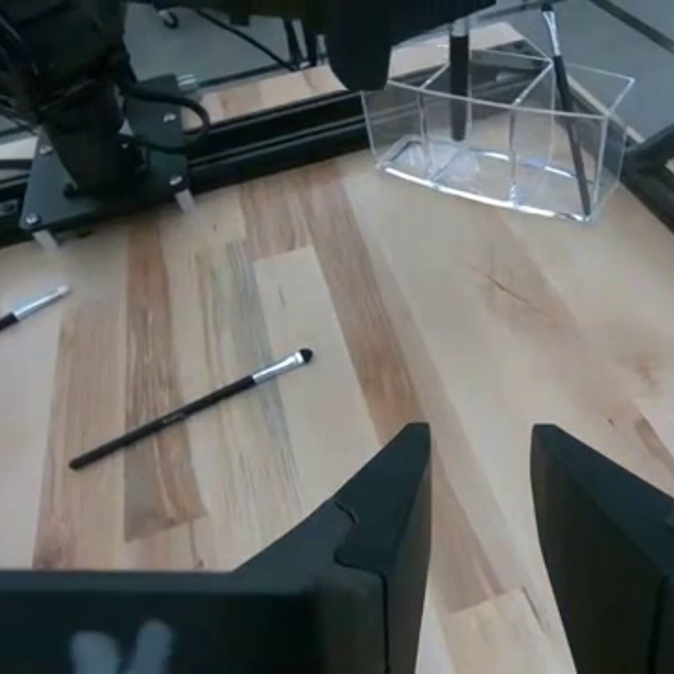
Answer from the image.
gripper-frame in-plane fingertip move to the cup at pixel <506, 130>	Right: 4.3 cm, up: 4.4 cm
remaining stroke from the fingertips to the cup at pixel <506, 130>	32.5 cm
